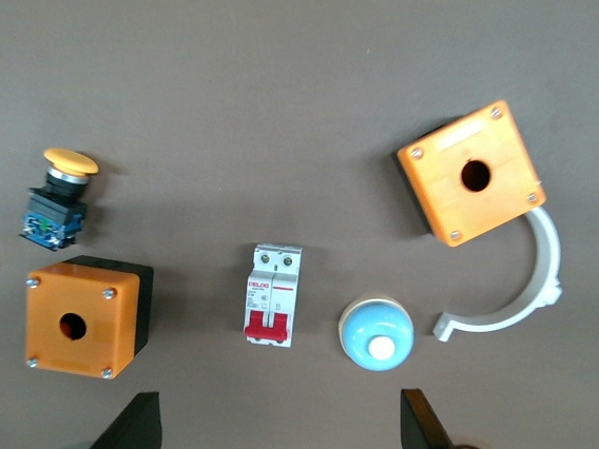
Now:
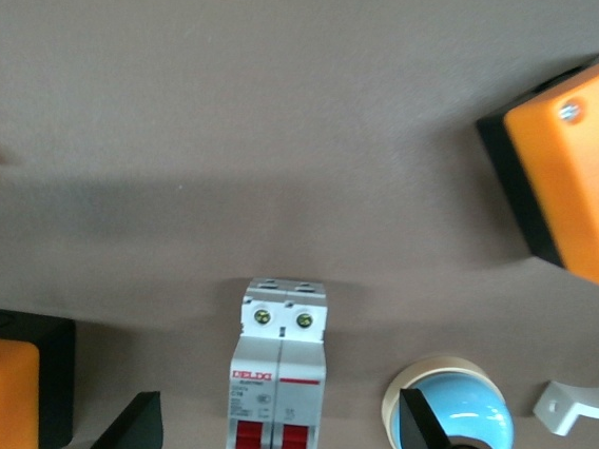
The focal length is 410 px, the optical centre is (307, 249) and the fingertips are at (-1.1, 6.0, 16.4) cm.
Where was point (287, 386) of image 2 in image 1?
[277, 291]
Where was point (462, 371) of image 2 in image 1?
[386, 301]
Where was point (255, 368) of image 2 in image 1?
[260, 281]
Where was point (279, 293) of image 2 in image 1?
[275, 248]
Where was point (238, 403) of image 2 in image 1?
[251, 300]
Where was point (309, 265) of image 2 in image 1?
[294, 236]
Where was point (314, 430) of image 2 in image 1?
[291, 316]
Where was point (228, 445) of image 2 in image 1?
[245, 322]
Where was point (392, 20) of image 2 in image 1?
[342, 95]
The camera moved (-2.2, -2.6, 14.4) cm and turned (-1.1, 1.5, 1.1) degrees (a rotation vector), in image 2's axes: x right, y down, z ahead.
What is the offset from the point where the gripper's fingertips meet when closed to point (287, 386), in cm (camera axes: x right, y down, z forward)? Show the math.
In image 1: (277, 291)
Lens distortion: small
Without the rotation = (277, 291) rotated by (1.1, -1.5, -1.1) degrees = (267, 284)
Shift in y = 284 − 386 = -102 px
Pixels from centre = 284 − 249 = 35 px
Depth = (focal length × move down − pixels from centre × move ahead) ÷ shift = (410 × (-2.6) − 35 × 14.4) ÷ (-102) = (-1066 − 504) ÷ (-102) = -1570 ÷ (-102) = 15.4 cm
Right of the camera = (x − centre x) × depth ÷ focal length = (287 − 307) × 15.4 ÷ 410 = -0.8 cm
Down from the camera = (y − centre y) × depth ÷ focal length = (386 − 249) × 15.4 ÷ 410 = 5.1 cm
From the fingertips = (right, down, depth) − fingertips = (-0.8, 5.1, 15.4) − (-1.1, 6.0, 16.4) = (0.3, -0.9, -1.0) cm
Between the fingers? yes
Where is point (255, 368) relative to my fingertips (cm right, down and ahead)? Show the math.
In image 1: (260, 281)
Lens distortion: small
Without the rotation = (260, 281) rotated by (1.1, -1.5, -1.1) degrees = (250, 274)
Shift in y = 274 − 368 = -94 px
Pixels from centre = 274 − 249 = 25 px
Depth = (focal length × move down − pixels from centre × move ahead) ÷ shift = (410 × (-2.6) − 25 × 14.4) ÷ (-94) = (-1066 − 360) ÷ (-94) = -1426 ÷ (-94) = 15.2 cm
Right of the camera = (x − centre x) × depth ÷ focal length = (255 − 307) × 15.2 ÷ 410 = -1.9 cm
Down from the camera = (y − centre y) × depth ÷ focal length = (368 − 249) × 15.2 ÷ 410 = 4.4 cm
From the fingertips = (right, down, depth) − fingertips = (-1.9, 4.4, 15.2) − (-1.1, 6.0, 16.4) = (-0.8, -1.6, -1.2) cm
Between the fingers? maybe
